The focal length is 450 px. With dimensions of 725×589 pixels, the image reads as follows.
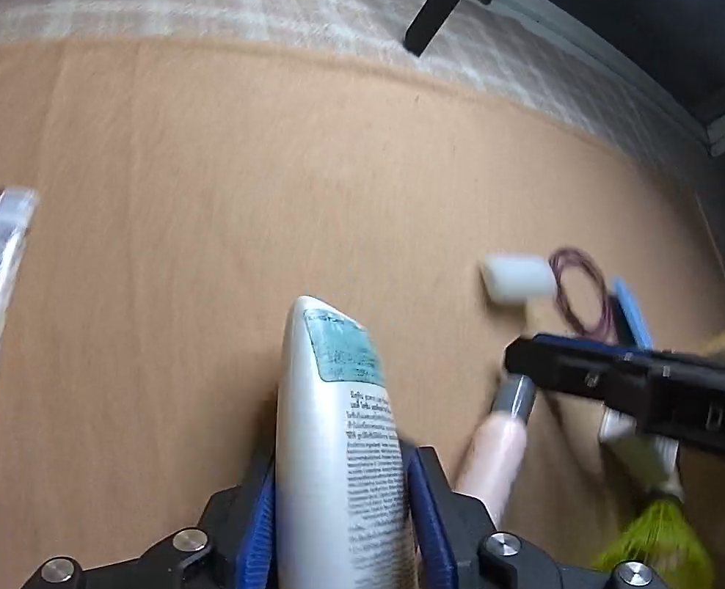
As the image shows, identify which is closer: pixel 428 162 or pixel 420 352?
pixel 420 352

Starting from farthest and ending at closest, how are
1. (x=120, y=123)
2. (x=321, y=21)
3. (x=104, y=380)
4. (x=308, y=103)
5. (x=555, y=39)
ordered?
(x=555, y=39), (x=321, y=21), (x=308, y=103), (x=120, y=123), (x=104, y=380)

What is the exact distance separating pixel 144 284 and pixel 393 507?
0.308 feet

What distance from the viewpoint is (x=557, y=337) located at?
16.1 centimetres

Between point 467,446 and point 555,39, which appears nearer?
point 467,446

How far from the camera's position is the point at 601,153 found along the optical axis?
1.042 feet

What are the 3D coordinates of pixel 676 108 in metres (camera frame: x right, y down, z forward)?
(0.541, -0.335, 0.594)

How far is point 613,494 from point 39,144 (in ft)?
0.95

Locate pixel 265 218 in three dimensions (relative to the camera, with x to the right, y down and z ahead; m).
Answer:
(-0.033, -0.026, 0.151)

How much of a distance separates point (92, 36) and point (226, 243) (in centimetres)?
12.3

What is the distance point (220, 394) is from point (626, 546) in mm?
178

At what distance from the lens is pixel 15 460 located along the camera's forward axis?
0.286 ft

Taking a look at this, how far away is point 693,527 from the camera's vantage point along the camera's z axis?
0.20 m

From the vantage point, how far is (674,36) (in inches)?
17.98

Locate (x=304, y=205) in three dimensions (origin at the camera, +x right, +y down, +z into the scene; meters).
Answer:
(-0.021, -0.032, 0.161)

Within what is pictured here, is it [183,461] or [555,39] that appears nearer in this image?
[183,461]

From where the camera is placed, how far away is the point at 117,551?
0.09 meters

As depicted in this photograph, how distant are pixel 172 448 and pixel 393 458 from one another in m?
0.06

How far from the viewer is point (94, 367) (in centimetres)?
10.8

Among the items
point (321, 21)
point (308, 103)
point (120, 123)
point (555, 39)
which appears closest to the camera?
point (120, 123)

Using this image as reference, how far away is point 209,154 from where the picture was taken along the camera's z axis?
0.15m

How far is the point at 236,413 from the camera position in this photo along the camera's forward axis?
12.2 cm

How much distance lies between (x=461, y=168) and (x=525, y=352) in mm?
98
